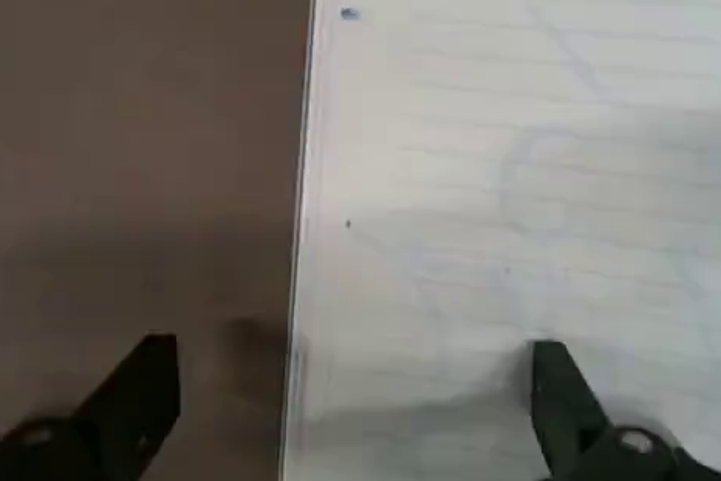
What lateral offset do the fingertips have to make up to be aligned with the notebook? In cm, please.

right by 5.7 cm

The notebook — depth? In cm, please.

14.2 cm

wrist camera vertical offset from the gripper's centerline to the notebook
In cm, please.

up by 6.3 cm

